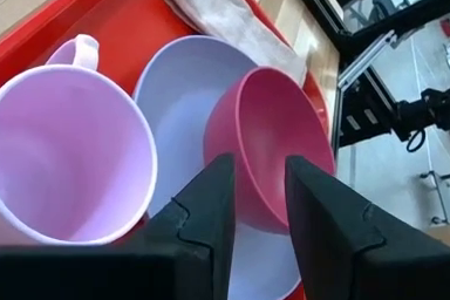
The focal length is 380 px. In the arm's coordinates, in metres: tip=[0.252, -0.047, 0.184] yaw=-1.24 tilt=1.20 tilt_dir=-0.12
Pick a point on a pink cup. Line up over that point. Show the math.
Pink cup: pixel (42, 179)
Where the gripper would land: (1, 274)
Offset right in the image ~ 0.002 m
Offset up in the image ~ 0.054 m
Image right, in the arm's axes = (cos(yaw), sin(yaw)) = (cos(-1.24), sin(-1.24)) = (0.325, -0.946)
Image up, in the arm's axes = (-sin(yaw), cos(yaw)) = (0.946, 0.325)
Move = offset right * image right + offset up * image up = 0.002 * (0.325, -0.946) + 0.054 * (0.946, 0.325) = (0.052, 0.016) m
Goal = tip + move = (0.252, -0.047) + (0.052, 0.016) = (0.304, -0.031) m
Distance to move = sqrt(0.052**2 + 0.016**2) = 0.054 m
Lined up before the move (within 0.02 m)? 0.054 >= 0.02, so no
